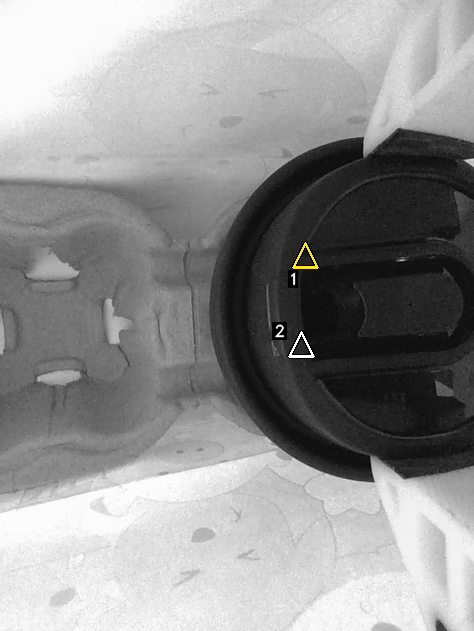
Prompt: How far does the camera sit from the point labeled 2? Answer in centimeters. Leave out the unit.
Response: 7.3

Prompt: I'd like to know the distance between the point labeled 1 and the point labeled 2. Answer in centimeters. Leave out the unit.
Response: 1.8

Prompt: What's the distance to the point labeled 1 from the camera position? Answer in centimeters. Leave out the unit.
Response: 7.6

